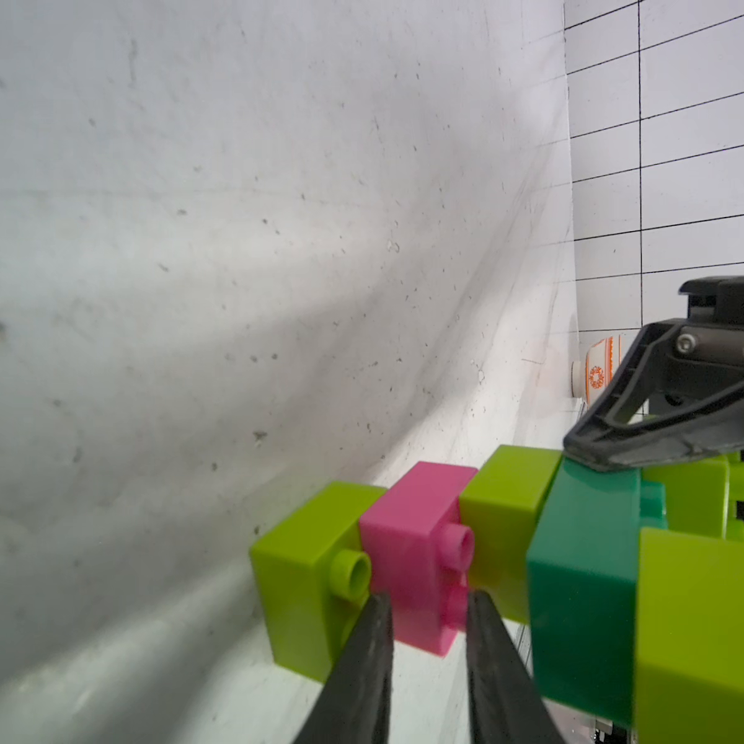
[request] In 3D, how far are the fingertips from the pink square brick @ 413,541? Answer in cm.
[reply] 1.8cm
